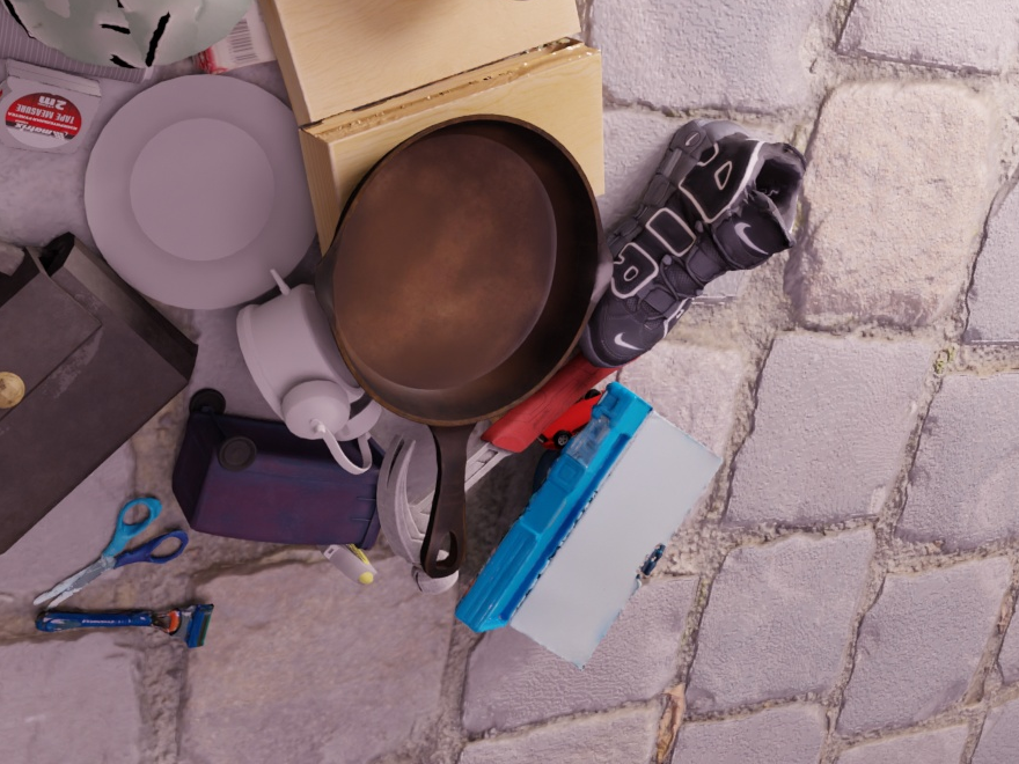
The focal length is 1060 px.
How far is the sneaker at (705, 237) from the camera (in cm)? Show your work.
Edges: (763, 141), (617, 367)
True span across the line of sight ≈ 22.6 cm
Span in the image = sqrt((763 - 617)^2 + (367 - 141)^2) = 269 px
Depth = focal length * true span / span in the image = 1060 * 22.6 / 269 = 89.1 cm
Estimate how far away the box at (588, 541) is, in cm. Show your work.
Edges: (640, 396), (482, 632)
True span across the line of sight ≈ 25.5 cm
Span in the image = sqrt((640 - 482)^2 + (632 - 396)^2) = 284 px
Depth = focal length * true span / span in the image = 1060 * 25.5 / 284 = 95.2 cm
